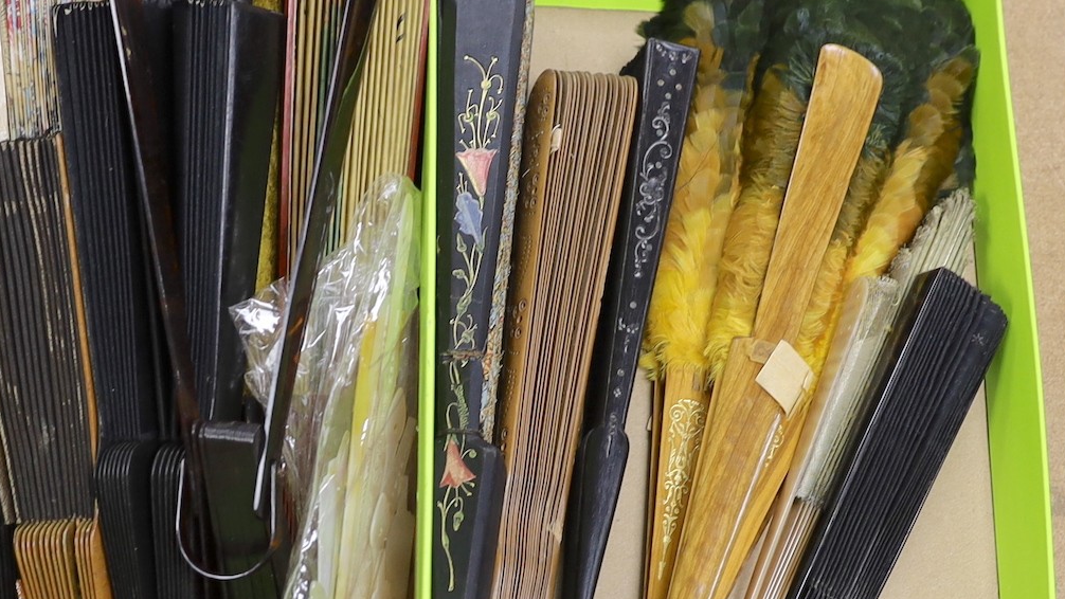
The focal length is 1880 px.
(1) Estimate how far from the lens the spot at [100, 249] is. (in m) Leave out the unit.
Solution: 0.663
(2) Is the camera more than 1 m away from the clear plastic bag at [344, 493]? True or false?
Solution: false
(3) Please tell me the depth of the bamboo fan stick at [761, 374] as seen from the camera. (in m) Leave out the unit.
Solution: 0.703
(4) I'm trying to figure out if the metal loop ring at [223, 575] or the spot at [1043, 134] is closer to the camera. Which?
Solution: metal loop ring at [223, 575]
(5) What distance separates the spot at [95, 230] from the camera? (in m) Leave out the unit.
Solution: 0.662
(6) what is distance of the spot at [850, 524] to the camera
(in m) Leave out the unit.
Solution: 0.701
(7) What's the spatial distance between the bamboo fan stick at [761, 374] and the metal loop ring at [223, 575]? (in m) Leave out the unit.
Solution: 0.213
